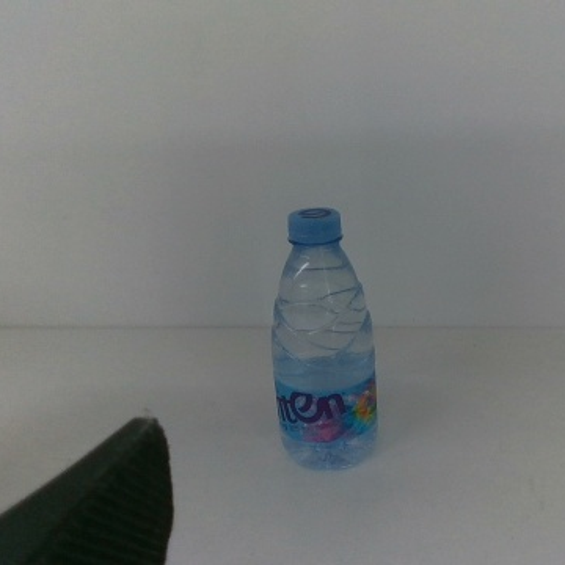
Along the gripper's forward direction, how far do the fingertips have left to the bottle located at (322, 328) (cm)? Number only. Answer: 28.8
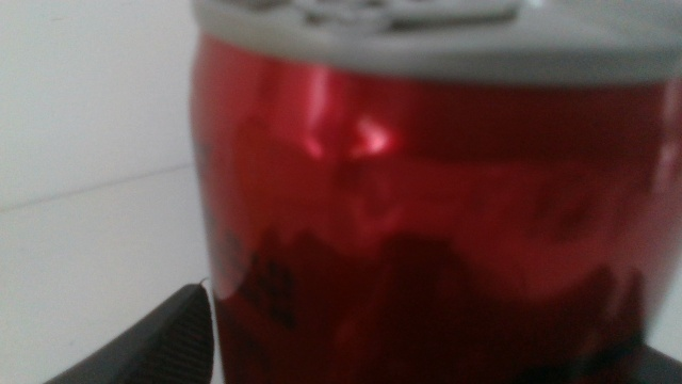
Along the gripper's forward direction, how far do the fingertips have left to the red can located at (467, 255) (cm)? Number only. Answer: 15.6
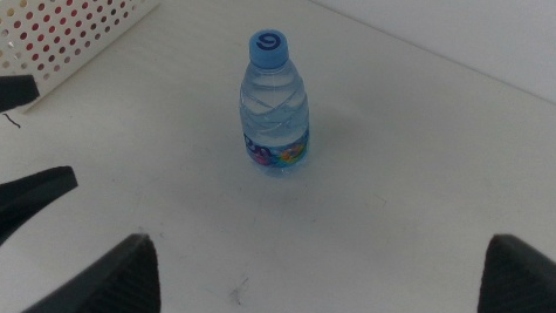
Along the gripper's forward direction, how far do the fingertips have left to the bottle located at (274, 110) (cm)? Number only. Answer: 33.5
